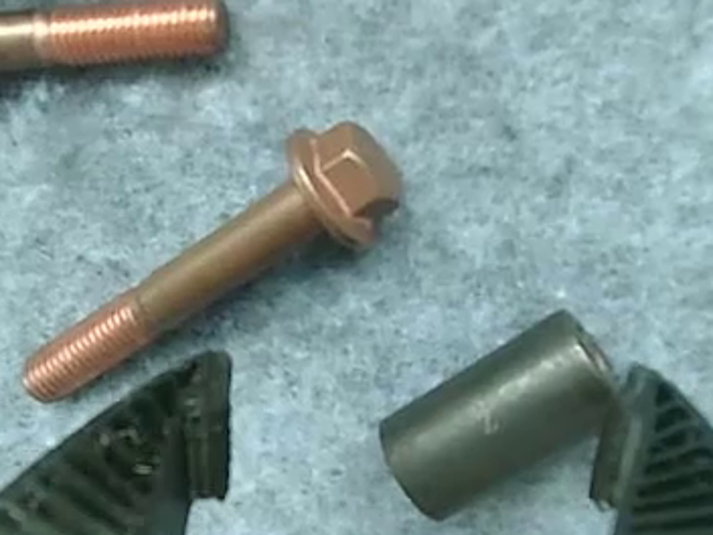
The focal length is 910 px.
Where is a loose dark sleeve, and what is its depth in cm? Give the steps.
Location: (495, 414)
Endpoints: (400, 483), (602, 356)
Apparent span = sqrt((602 - 400)^2 + (483 - 356)^2) = 239 px
True span: about 3.4 cm
Distance from the camera = focal length * true span / apparent span = 910 * 3.4 / 239 = 12.9 cm
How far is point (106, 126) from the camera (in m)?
0.15
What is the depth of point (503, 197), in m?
0.14
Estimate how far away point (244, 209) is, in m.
0.14
